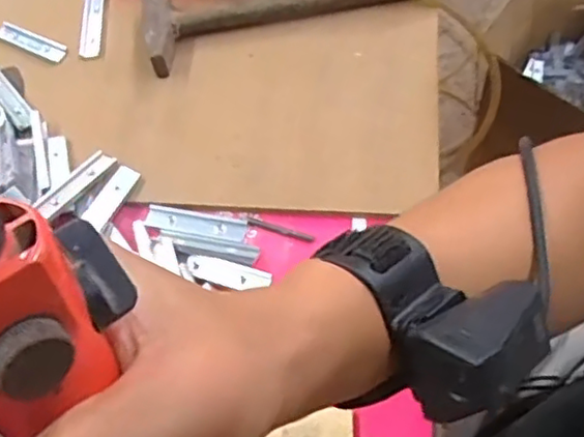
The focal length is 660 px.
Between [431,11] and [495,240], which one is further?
[431,11]

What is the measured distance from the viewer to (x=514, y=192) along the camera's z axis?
0.328m

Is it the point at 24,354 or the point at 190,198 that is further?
the point at 190,198

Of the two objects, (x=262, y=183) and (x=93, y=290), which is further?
(x=262, y=183)

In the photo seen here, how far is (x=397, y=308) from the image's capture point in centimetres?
26.7

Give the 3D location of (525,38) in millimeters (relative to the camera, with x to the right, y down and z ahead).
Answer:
(397, -306, 1122)

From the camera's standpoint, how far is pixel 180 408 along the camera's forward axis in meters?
0.174

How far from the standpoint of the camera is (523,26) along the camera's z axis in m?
1.090

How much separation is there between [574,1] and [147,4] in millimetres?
830

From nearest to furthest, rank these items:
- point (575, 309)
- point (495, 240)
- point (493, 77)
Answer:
point (495, 240) → point (575, 309) → point (493, 77)

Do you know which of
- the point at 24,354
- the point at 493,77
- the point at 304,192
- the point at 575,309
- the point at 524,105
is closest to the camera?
the point at 24,354

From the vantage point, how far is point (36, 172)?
50.6 centimetres

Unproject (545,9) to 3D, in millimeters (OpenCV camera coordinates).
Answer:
(421, -347, 1095)

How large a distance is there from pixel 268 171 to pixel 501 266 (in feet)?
0.835

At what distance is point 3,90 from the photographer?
1.806 feet

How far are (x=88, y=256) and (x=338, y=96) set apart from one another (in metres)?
0.382

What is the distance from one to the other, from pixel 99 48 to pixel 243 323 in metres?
0.426

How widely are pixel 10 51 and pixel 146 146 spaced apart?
0.171 m

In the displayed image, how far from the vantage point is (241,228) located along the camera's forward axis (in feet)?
1.623

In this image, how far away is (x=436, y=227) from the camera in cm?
30.8

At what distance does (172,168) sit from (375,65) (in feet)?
0.609

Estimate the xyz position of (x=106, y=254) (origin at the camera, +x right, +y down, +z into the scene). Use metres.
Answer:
(-0.052, 0.010, 0.184)

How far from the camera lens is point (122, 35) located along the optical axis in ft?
1.909
